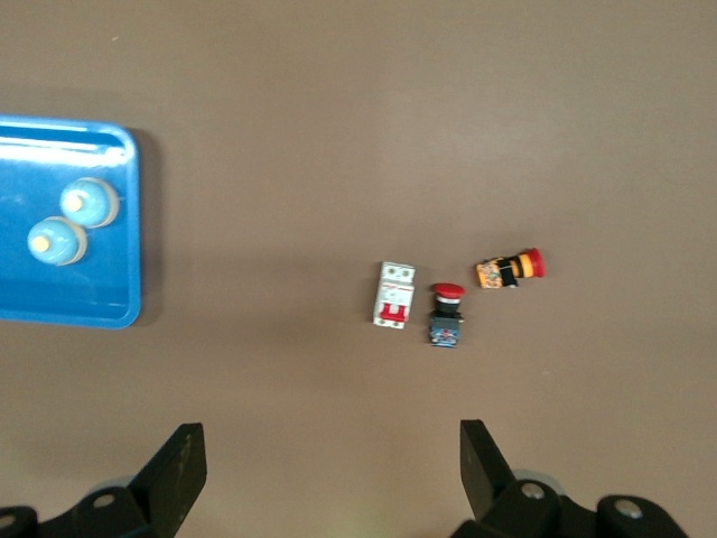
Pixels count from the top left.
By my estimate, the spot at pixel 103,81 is 54.2 cm from the camera.
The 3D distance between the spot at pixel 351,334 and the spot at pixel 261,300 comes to 12.9 cm.
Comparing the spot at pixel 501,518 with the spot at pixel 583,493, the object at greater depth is the spot at pixel 583,493.
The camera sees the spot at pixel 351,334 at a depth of 58.6 cm.
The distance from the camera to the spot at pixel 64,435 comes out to 64.0 cm.
